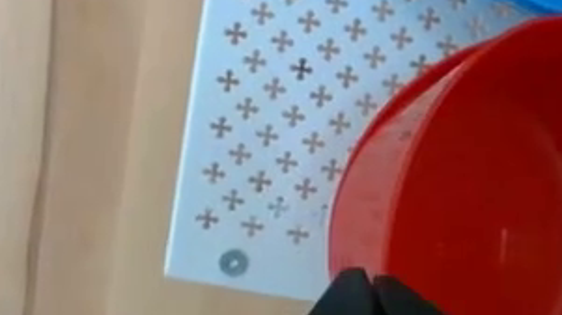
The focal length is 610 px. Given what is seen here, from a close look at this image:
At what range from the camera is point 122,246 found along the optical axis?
1.161 ft

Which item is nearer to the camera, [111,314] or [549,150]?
[549,150]

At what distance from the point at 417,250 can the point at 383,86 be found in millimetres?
60

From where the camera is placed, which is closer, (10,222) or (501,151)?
(501,151)

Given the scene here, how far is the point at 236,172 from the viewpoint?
21.1 cm

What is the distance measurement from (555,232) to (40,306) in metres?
0.29

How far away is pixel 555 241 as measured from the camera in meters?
0.19

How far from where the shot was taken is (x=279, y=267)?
0.693ft

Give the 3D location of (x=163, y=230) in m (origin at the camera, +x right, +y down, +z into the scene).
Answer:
(-0.067, 0.042, 0.351)

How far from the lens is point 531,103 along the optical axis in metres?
0.17

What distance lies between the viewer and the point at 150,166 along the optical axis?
0.35 meters

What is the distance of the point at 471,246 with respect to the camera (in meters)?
0.18

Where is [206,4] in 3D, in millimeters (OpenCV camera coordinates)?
(-25, -51, 210)

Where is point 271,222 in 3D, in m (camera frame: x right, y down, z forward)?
(-0.003, 0.023, 0.211)

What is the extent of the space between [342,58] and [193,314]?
0.20 m

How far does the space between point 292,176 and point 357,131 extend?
27 mm

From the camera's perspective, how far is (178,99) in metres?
0.35

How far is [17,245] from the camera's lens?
359mm

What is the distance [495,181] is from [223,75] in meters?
0.10

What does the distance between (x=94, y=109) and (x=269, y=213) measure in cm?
18.0
